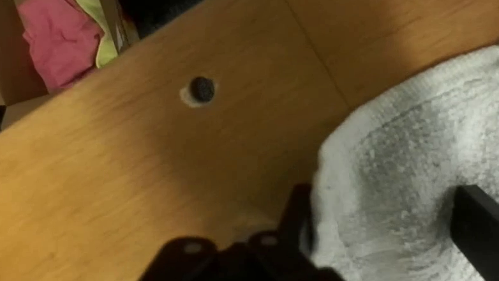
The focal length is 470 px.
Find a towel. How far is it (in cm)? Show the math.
Pixel: (64, 34)
Opposite edges: (31, 56), (85, 13)
Apparent span = sqrt((85 - 31)^2 + (56 - 13)^2) = 69 px
Physical span: about 14.7 cm
Distance from the camera = focal length * physical span / apparent span = 470 * 14.7 / 69 = 100.1 cm
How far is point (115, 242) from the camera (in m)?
0.170
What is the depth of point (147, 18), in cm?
103.4
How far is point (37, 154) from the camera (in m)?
0.164
